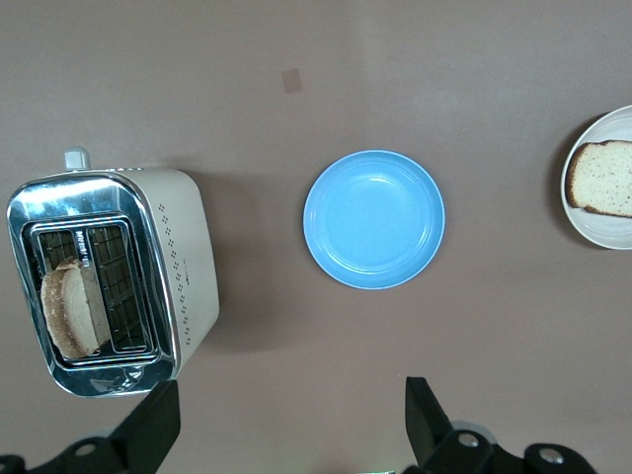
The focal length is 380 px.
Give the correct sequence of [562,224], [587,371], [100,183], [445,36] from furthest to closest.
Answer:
1. [587,371]
2. [562,224]
3. [445,36]
4. [100,183]

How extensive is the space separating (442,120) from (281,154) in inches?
9.08

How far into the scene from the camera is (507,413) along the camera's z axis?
620 mm

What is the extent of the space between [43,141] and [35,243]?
23.7cm

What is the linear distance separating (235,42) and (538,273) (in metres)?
0.549

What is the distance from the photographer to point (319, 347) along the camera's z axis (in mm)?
604

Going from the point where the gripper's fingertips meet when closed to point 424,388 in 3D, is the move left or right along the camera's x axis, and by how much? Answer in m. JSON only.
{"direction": "right", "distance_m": 0.048}

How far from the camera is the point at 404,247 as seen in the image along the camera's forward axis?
557 mm

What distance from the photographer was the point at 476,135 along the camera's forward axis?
21.08 inches

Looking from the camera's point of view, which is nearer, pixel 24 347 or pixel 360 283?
pixel 360 283

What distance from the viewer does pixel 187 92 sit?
53.2cm

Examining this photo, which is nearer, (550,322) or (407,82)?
(407,82)

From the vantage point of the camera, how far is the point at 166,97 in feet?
1.753

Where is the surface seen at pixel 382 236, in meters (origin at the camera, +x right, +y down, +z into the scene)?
(0.092, -0.007, 0.556)

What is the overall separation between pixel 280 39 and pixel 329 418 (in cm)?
58.1

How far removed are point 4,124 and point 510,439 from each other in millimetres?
920

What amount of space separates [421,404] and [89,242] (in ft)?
1.263

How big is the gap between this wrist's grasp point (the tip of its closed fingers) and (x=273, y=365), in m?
0.473

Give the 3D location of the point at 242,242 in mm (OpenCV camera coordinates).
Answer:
(-115, 2, 573)

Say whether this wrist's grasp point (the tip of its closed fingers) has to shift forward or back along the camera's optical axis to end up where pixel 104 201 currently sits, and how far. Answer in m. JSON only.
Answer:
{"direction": "forward", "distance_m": 0.216}

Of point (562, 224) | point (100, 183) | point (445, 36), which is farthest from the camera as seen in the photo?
point (562, 224)

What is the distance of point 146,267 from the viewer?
15.69 inches

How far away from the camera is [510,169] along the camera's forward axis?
544 mm

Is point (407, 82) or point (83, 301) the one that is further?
point (407, 82)

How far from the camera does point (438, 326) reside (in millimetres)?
592

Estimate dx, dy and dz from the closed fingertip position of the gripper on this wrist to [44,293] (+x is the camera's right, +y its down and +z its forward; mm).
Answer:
(-251, -12, 196)

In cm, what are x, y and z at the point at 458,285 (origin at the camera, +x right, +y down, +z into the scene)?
(21.1, 6.8, 57.9)
